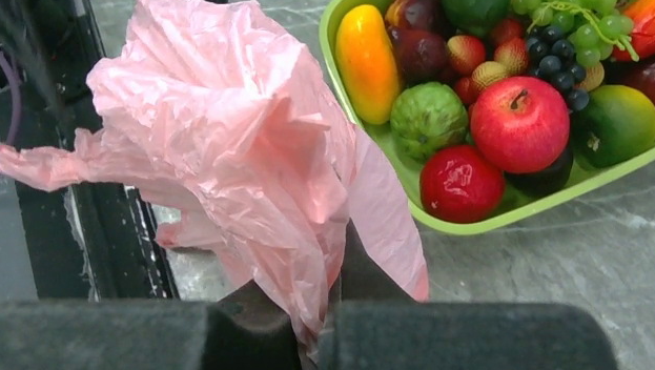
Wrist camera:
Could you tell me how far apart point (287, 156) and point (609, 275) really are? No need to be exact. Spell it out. Four hundred thirty millimetres.
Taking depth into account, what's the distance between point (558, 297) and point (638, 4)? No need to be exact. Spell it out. Two hundred seventy-nine millimetres.
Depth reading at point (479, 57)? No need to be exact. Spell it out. Four hundred twenty-one millimetres.
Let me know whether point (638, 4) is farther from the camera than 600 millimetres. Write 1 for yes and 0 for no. 0
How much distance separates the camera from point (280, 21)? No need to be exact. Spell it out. Five hundred forty millimetres.
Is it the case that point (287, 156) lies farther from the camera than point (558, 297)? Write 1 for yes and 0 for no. 0
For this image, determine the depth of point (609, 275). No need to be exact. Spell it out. Four hundred fourteen millimetres.
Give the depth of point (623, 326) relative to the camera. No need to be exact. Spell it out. Four hundred millimetres.
